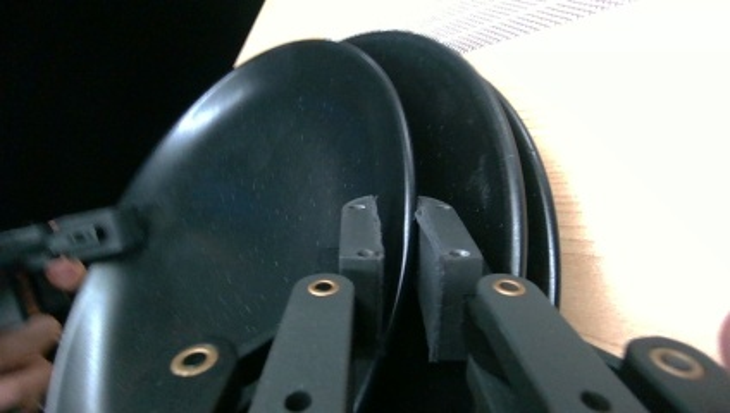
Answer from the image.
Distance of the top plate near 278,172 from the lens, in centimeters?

18 cm

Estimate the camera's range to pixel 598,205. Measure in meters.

0.11 m

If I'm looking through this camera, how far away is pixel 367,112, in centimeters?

13 cm

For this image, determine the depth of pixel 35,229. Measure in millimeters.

202 mm

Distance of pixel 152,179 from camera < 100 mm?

no

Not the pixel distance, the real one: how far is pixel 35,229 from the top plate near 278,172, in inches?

6 in

